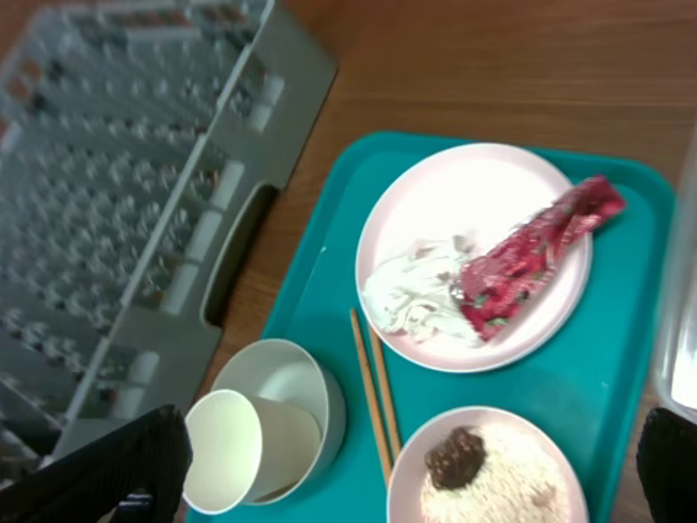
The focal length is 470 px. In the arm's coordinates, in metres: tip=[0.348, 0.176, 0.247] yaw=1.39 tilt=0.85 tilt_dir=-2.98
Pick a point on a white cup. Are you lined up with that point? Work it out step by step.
White cup: pixel (256, 435)
Where the gripper would land if it went straight down: (541, 435)
Offset right in the image: about -0.176 m
Offset up in the image: about -0.002 m
Image right, in the arm's axes = (cos(yaw), sin(yaw)) = (cos(1.39), sin(1.39)) = (0.180, 0.984)
Image up, in the arm's axes = (-sin(yaw), cos(yaw)) = (-0.984, 0.180)
Move = offset right * image right + offset up * image up = -0.176 * (0.180, 0.984) + (-0.002) * (-0.984, 0.180) = (-0.030, -0.174) m
Goal = tip + move = (0.348, 0.176) + (-0.030, -0.174) = (0.318, 0.002) m
Distance to move = sqrt((-0.030)^2 + (-0.174)^2) = 0.177 m
Lined up (within 0.02 m)? 0.177 >= 0.02, so no
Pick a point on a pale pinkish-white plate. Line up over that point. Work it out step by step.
Pale pinkish-white plate: pixel (478, 188)
Where the gripper would land if it went straight down: (541, 435)
Offset right in the image: about -0.040 m
Offset up in the image: about 0.196 m
Image right, in the arm's axes = (cos(yaw), sin(yaw)) = (cos(1.39), sin(1.39)) = (0.180, 0.984)
Image up, in the arm's axes = (-sin(yaw), cos(yaw)) = (-0.984, 0.180)
Move = offset right * image right + offset up * image up = -0.040 * (0.180, 0.984) + 0.196 * (-0.984, 0.180) = (-0.200, -0.004) m
Goal = tip + move = (0.348, 0.176) + (-0.200, -0.004) = (0.148, 0.172) m
Distance to move = sqrt((-0.200)^2 + (-0.004)^2) = 0.200 m
Already lined up (within 0.02 m)? 0.200 >= 0.02, so no
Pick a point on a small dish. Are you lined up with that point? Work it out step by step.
Small dish: pixel (272, 371)
Where the gripper would land if it went straight down: (541, 435)
Offset right in the image: about -0.228 m
Offset up in the image: about 0.052 m
Image right, in the arm's axes = (cos(yaw), sin(yaw)) = (cos(1.39), sin(1.39)) = (0.180, 0.984)
Image up, in the arm's axes = (-sin(yaw), cos(yaw)) = (-0.984, 0.180)
Move = offset right * image right + offset up * image up = -0.228 * (0.180, 0.984) + 0.052 * (-0.984, 0.180) = (-0.092, -0.215) m
Goal = tip + move = (0.348, 0.176) + (-0.092, -0.215) = (0.256, -0.039) m
Distance to move = sqrt((-0.092)^2 + (-0.215)^2) = 0.234 m
Lined up (within 0.02 m)? 0.234 >= 0.02, so no
